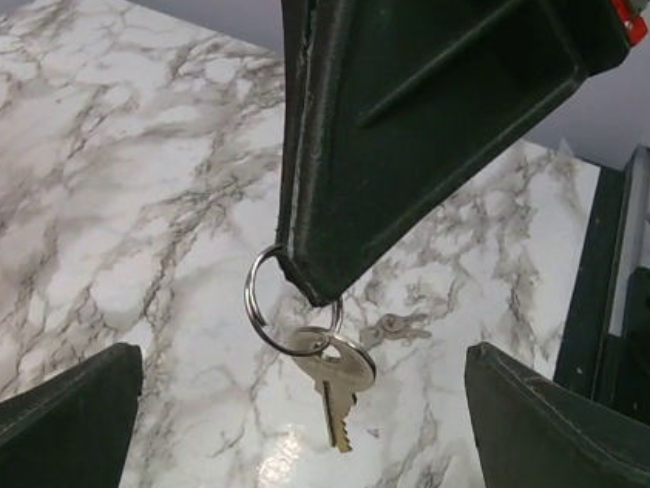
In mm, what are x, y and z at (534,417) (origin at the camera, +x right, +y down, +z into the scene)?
(35, 29, 99)

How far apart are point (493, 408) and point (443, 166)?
0.175ft

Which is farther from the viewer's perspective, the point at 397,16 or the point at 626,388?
the point at 626,388

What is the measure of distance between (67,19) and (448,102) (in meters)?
0.739

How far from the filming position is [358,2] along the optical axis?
126 millimetres

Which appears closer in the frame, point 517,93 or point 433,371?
point 517,93

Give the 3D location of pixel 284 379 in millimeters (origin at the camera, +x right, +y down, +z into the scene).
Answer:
(-29, 98, 432)

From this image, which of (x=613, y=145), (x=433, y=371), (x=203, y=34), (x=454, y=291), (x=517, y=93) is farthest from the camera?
(x=203, y=34)

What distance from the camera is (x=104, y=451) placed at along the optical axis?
12.4 centimetres

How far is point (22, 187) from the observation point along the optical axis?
1.756ft

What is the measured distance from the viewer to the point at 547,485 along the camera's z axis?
0.094m

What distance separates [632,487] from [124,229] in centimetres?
49.5

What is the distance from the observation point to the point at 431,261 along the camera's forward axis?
53.3 centimetres

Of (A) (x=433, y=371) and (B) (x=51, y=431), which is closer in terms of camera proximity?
(B) (x=51, y=431)

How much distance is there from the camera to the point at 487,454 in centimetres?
12.9

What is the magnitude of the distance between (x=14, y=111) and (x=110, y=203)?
0.561 feet

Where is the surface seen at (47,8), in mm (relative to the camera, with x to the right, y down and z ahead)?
(-342, -289, 759)

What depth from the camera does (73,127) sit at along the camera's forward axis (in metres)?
0.603

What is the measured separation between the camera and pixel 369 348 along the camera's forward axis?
1.507 feet

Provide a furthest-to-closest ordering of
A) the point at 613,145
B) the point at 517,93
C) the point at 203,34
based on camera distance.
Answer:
the point at 203,34, the point at 613,145, the point at 517,93

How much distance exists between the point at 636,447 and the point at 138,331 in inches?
16.06

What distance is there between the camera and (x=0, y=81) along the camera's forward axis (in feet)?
2.105

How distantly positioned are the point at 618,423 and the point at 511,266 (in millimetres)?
465
